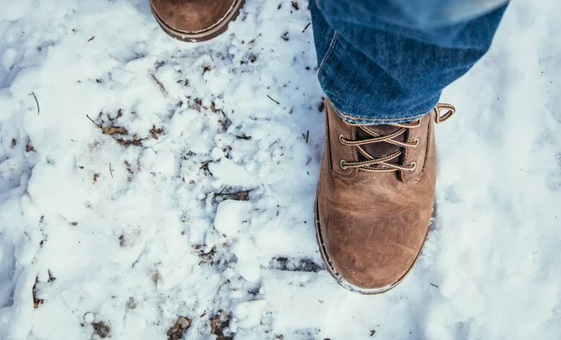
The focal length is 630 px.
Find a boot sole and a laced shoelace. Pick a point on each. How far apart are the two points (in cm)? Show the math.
Boot sole: pixel (340, 276), depth ≈ 63.0 cm
Laced shoelace: pixel (390, 139), depth ≈ 57.3 cm
Offset in the image plane ≈ 14.1 cm
Depth offset = 63.0 - 57.3 = 5.7 cm
Total distance = √(offset in the image plane² + depth offset²) = √(14.1² + 5.7²) = 15.2 cm
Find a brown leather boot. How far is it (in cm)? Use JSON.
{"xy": [376, 199], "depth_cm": 60.2}
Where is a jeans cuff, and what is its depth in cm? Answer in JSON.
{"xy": [381, 116], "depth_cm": 52.9}
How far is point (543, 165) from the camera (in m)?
0.650
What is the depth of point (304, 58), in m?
0.689
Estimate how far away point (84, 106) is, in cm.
68.9
